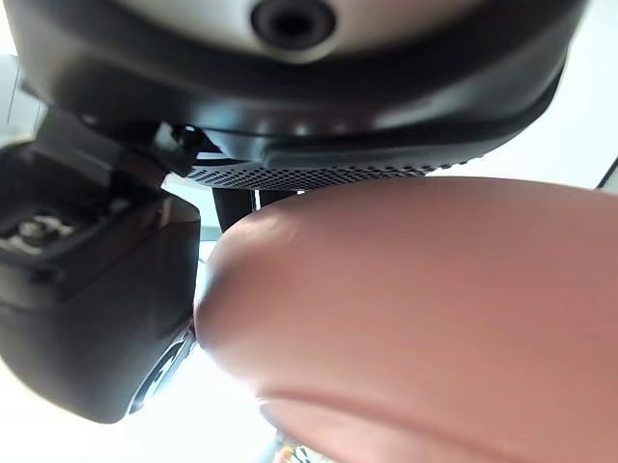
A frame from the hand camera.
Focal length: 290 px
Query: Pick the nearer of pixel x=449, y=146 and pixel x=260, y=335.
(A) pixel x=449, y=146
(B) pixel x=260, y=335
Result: A
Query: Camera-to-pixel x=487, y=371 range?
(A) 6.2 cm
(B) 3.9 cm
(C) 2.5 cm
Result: A
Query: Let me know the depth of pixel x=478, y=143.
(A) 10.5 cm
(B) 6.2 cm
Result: B
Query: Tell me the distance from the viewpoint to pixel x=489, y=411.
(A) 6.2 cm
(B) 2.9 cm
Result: A
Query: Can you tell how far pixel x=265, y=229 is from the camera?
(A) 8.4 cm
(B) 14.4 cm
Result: A
